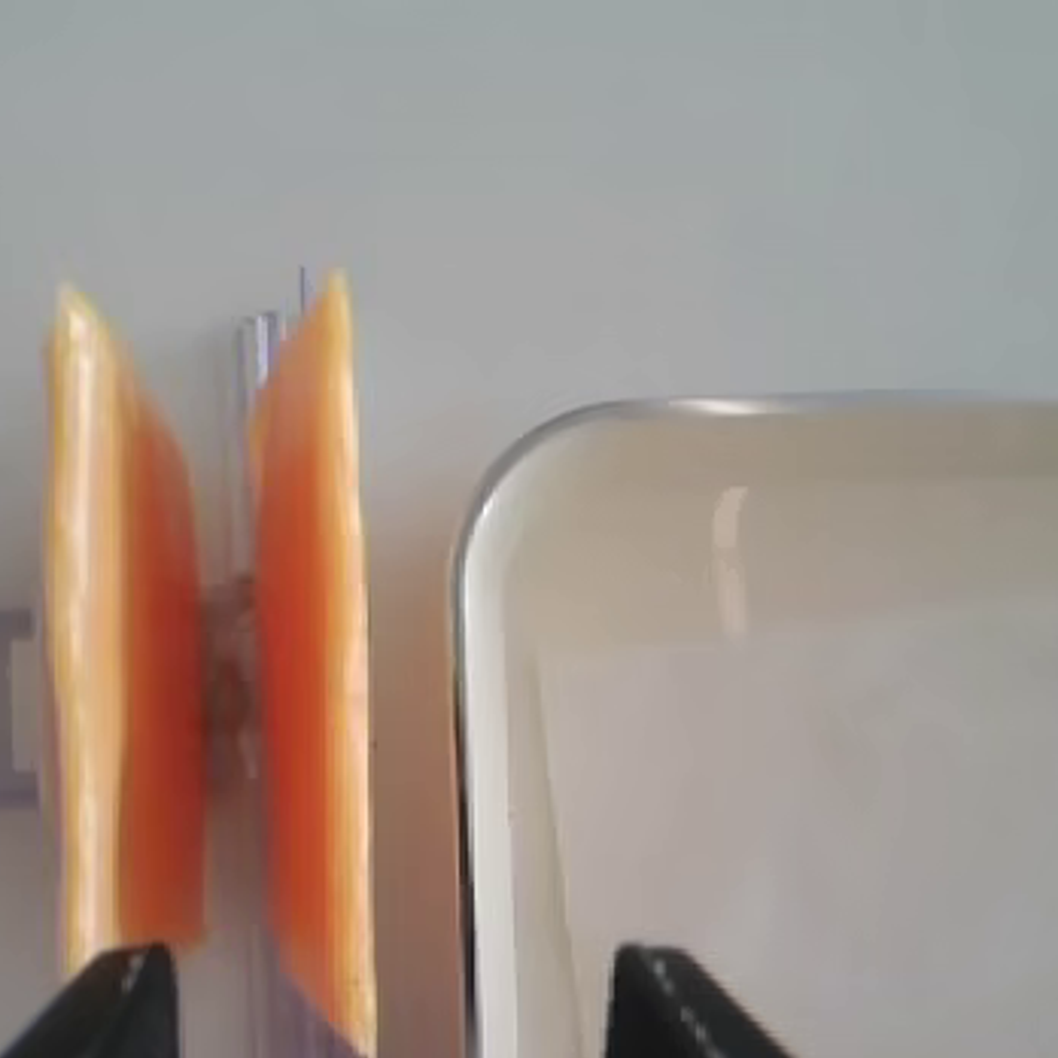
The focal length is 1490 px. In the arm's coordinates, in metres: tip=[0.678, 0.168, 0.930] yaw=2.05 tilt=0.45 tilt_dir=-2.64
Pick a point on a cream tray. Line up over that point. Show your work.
Cream tray: at (500, 916)
Going straight down, the gripper lands at: (390, 932)
Error right in the picture ~ 0.019 m
Error up in the picture ~ -0.007 m
Picture right, in the arm's axes = (cos(yaw), sin(yaw)) = (cos(2.05), sin(2.05)) = (-0.461, 0.887)
Picture up, in the arm's axes = (-sin(yaw), cos(yaw)) = (-0.887, -0.461)
Move = error right * picture right + error up * picture up = 0.019 * (-0.461, 0.887) + (-0.007) * (-0.887, -0.461) = (-0.003, 0.020) m
Target = tip + move = (0.678, 0.168) + (-0.003, 0.020) = (0.675, 0.188) m
Distance to move = sqrt((-0.003)**2 + 0.020**2) = 0.02022 m
Lined up to begin with (within 0.02 m)? 0.02022 >= 0.02, so no
